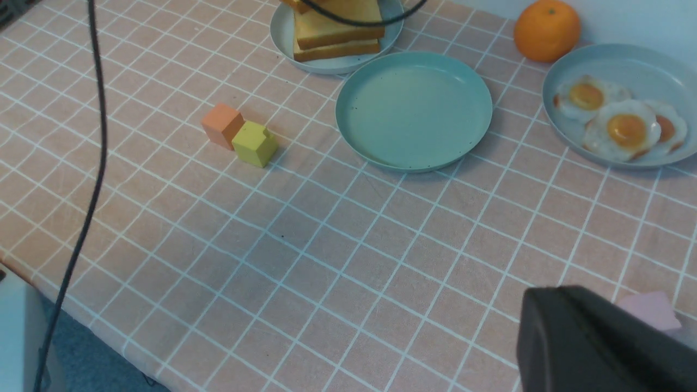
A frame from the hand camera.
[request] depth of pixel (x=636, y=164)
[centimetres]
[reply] Approximately 53.3 centimetres.
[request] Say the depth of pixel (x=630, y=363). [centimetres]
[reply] 7.7 centimetres, roughly.
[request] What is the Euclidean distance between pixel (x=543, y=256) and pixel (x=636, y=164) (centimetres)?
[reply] My estimate is 14.9 centimetres.
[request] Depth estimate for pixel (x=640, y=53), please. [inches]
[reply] Close to 24.5 inches.
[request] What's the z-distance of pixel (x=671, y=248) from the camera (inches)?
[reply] Roughly 19.5 inches from the viewpoint.
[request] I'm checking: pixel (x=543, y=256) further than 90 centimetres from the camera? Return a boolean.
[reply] false
